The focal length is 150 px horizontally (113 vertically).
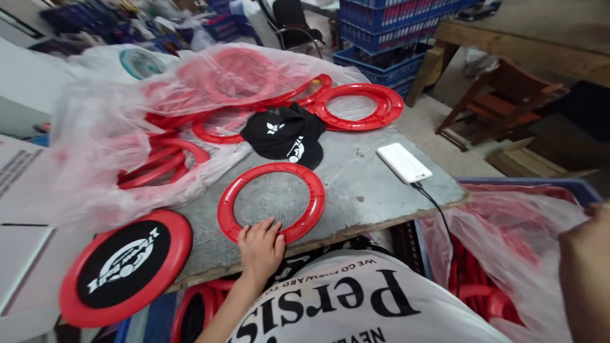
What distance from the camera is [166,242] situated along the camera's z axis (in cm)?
43.5

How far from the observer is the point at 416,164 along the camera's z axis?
0.361 meters

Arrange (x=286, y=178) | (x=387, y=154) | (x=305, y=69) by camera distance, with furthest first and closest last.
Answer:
(x=305, y=69) → (x=286, y=178) → (x=387, y=154)

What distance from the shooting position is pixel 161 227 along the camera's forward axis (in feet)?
1.553

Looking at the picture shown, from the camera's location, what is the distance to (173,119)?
637mm

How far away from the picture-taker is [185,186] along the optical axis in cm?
49.5

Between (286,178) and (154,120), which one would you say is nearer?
(286,178)

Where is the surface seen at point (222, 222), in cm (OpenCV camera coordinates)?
(-21.4, 17.6, 43.4)

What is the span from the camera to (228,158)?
1.784 feet

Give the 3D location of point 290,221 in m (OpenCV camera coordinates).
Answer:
(-0.034, 0.166, 0.394)

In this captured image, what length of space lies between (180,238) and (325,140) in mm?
534

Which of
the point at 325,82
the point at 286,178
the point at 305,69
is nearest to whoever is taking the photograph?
the point at 286,178

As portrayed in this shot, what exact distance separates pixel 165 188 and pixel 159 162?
20.6cm

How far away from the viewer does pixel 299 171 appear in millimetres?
459

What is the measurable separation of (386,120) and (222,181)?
0.589m

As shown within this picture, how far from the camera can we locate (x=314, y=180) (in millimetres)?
427

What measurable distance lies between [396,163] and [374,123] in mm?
198

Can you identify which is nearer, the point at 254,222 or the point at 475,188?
the point at 254,222

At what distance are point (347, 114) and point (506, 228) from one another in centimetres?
88.0

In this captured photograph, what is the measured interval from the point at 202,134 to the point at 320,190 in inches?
21.89

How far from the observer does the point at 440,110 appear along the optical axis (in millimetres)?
1165

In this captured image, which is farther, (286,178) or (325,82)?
(325,82)

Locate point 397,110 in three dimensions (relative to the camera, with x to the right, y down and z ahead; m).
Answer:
(0.301, -0.263, 0.468)
